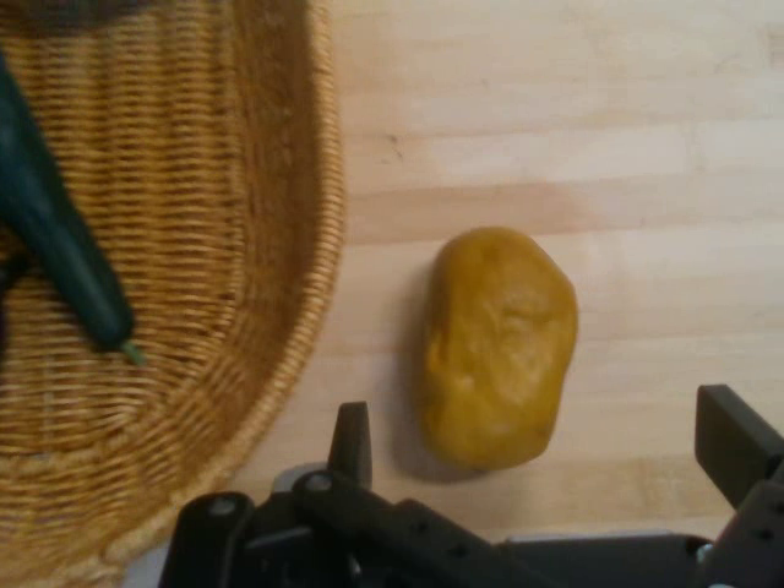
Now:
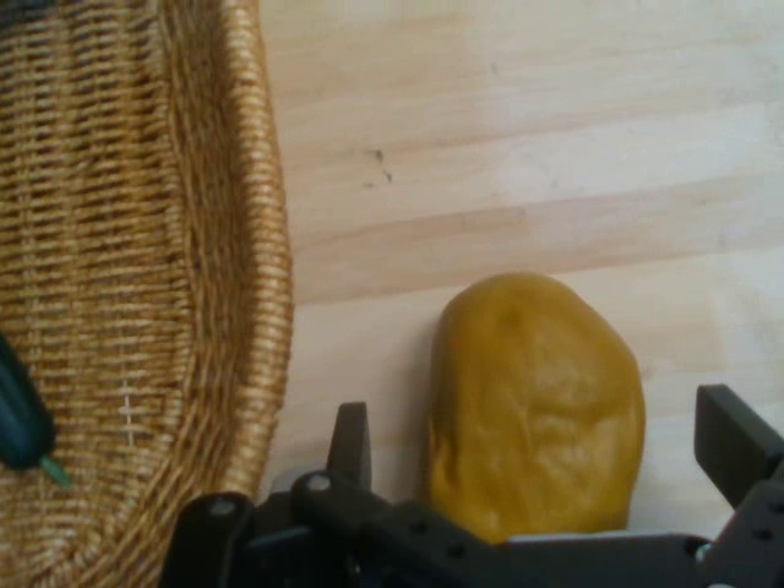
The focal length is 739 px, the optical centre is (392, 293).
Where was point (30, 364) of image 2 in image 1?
[117, 273]
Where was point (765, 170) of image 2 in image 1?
[675, 174]
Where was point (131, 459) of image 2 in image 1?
[191, 348]
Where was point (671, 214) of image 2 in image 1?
[607, 200]
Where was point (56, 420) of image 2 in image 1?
[134, 317]
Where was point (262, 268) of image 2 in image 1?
[326, 194]
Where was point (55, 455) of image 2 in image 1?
[131, 342]
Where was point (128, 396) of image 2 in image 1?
[191, 302]
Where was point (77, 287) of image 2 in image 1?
[155, 218]
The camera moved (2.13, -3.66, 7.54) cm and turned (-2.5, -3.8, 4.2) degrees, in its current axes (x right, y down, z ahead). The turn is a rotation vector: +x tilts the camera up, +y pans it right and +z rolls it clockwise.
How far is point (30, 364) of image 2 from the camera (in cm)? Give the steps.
Same point in image 1: (117, 273)
Lens distortion: small
With the camera's turn undone = (117, 273) rotated by (2.5, 3.8, -4.2) degrees = (169, 260)
Shift in x = 169 - 30 = 139 px
Pixels from centre = 169 - 392 = -223 px
Depth = (focal length * move right - pixels from centre * move ahead) / shift = (739 * 2.13 - (-223) * 7.54) / 139 = (1574.07 - (-1681.42)) / 139 = 3255.49 / 139 = 23.4 cm
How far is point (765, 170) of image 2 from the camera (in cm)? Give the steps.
Same point in image 1: (675, 174)
Lens distortion: small
With the camera's turn undone = (675, 174) rotated by (2.5, 3.8, -4.2) degrees = (724, 114)
Shift in y = 114 - 170 = -56 px
Pixels from centre = 114 - 293 = -179 px
Depth = (focal length * move down - pixels from centre * move ahead) / shift = (739 * (-3.66) - (-179) * 7.54) / (-56) = (-2704.74 - (-1349.66)) / (-56) = -1355.08 / (-56) = 24.2 cm
